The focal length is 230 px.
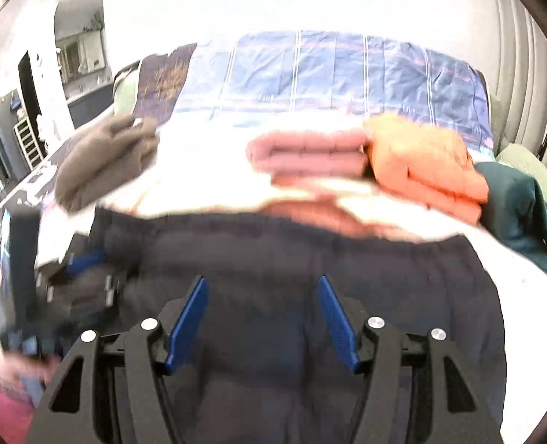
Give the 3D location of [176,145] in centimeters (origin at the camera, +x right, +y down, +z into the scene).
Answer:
(-31.9, -25.4, 66.5)

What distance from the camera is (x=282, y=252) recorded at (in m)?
0.21

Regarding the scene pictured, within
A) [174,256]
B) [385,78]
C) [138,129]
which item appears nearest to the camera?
[174,256]

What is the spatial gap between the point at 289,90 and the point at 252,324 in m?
0.93

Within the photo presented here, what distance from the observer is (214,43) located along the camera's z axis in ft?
2.82

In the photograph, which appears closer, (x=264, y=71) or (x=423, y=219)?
(x=423, y=219)

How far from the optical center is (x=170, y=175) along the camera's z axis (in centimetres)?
38.8

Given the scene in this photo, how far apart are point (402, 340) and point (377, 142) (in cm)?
32.8

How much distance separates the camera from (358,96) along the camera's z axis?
0.78 m

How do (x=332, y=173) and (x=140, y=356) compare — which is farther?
(x=332, y=173)

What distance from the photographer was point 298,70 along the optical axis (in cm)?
81.5

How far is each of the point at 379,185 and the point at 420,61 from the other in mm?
905

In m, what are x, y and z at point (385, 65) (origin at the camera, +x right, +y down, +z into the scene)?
(0.496, -0.680, 0.721)

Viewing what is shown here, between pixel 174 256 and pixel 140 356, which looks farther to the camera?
pixel 174 256

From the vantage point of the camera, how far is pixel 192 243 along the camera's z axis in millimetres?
213

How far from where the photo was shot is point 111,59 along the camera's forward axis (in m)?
1.10

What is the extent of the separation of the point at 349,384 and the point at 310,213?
20.5 centimetres

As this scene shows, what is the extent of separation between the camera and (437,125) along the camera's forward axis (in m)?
0.71

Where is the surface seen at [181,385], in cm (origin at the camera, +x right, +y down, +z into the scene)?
(-6.7, 12.3, 12.7)

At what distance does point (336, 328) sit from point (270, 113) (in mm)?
901

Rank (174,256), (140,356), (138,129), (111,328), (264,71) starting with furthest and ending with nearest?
(264,71) → (138,129) → (174,256) → (111,328) → (140,356)

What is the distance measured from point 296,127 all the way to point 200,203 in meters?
0.19

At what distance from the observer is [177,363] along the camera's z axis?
0.06m
